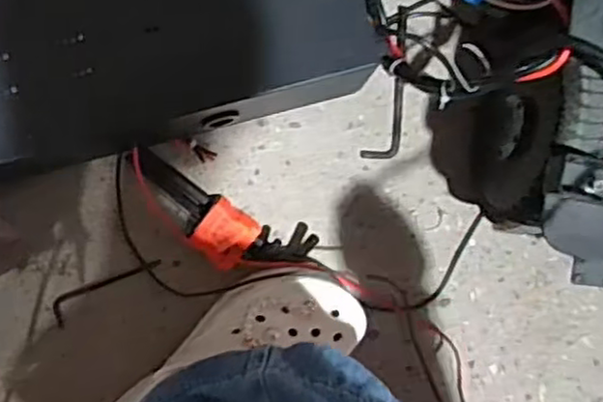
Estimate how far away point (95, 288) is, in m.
0.645
